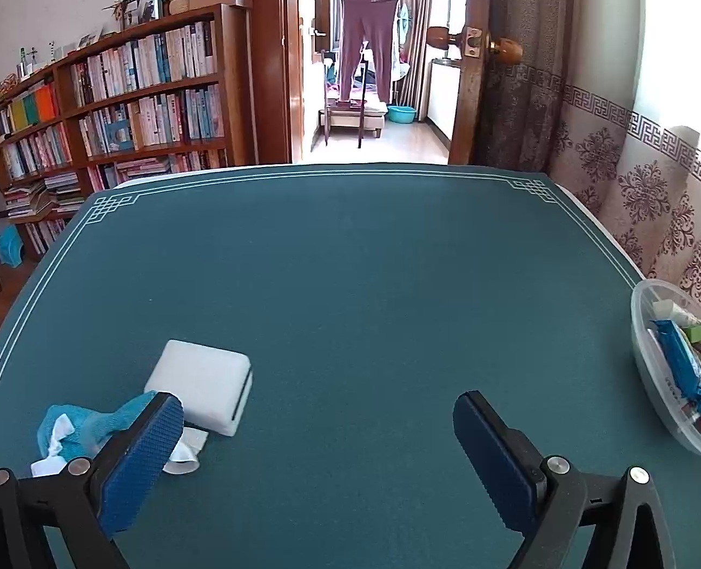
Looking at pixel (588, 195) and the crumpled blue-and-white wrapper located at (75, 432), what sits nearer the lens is the crumpled blue-and-white wrapper located at (75, 432).
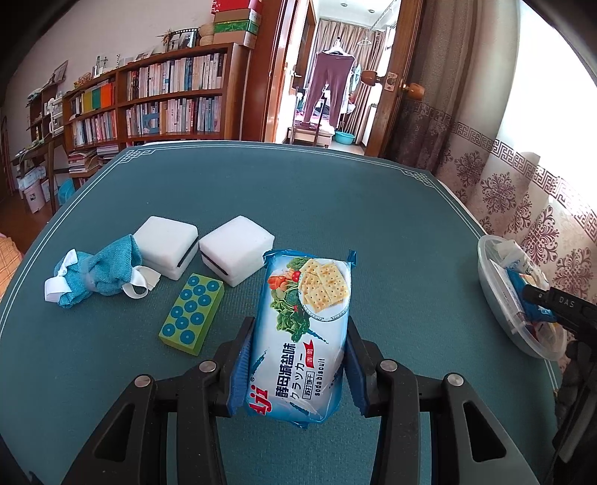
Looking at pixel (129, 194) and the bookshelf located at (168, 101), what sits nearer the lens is pixel (129, 194).
